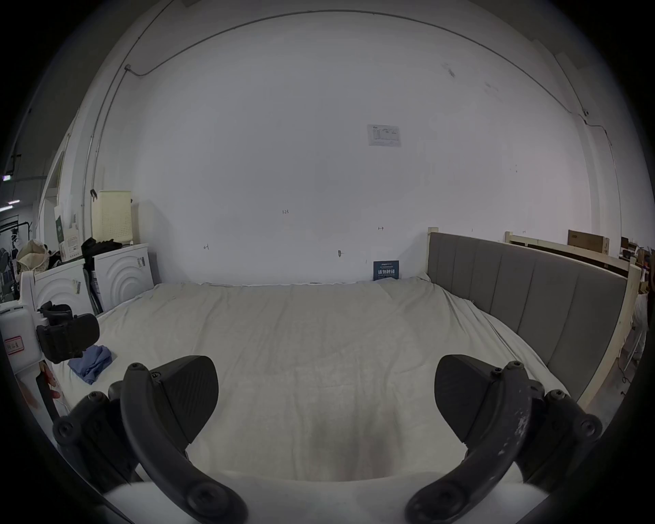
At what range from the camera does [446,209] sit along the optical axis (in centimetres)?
116.2

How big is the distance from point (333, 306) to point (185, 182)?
4.738ft

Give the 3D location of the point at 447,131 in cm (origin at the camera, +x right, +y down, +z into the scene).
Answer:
(88.0, -96.9, 103.1)

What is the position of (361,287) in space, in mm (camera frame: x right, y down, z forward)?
(190, 141, 1083)

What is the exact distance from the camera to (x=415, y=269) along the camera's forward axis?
4.107 feet

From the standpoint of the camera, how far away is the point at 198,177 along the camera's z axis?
3.807ft

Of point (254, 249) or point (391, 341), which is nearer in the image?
point (391, 341)

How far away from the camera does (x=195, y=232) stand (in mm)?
1247

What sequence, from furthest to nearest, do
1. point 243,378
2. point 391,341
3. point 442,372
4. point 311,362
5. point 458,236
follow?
point 458,236 → point 391,341 → point 311,362 → point 243,378 → point 442,372

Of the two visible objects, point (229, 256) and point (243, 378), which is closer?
point (243, 378)

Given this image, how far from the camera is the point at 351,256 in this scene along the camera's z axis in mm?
1251

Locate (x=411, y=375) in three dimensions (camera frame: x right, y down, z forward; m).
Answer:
(0.210, 0.284, 0.404)

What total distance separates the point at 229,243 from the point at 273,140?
2.533ft

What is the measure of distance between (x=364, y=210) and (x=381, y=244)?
0.806 feet

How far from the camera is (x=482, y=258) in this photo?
0.603 m

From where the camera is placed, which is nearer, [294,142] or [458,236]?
[458,236]

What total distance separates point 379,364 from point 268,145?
1.356 m

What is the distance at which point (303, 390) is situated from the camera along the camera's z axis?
0.391 meters

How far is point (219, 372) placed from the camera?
0.424 m

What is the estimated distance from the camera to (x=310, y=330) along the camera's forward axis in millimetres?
658

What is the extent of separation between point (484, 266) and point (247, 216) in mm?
1352

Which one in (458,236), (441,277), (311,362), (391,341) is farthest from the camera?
(441,277)

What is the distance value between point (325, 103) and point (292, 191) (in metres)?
0.679
